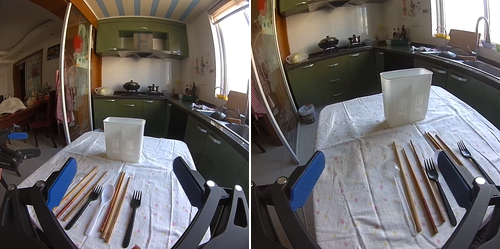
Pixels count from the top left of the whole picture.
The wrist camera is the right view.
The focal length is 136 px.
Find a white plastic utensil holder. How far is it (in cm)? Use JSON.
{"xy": [406, 97], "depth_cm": 37.0}
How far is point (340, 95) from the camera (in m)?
1.98
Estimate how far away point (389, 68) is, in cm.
162.3
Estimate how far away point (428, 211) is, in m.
0.20
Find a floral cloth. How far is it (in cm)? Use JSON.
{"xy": [359, 201], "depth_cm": 23.0}
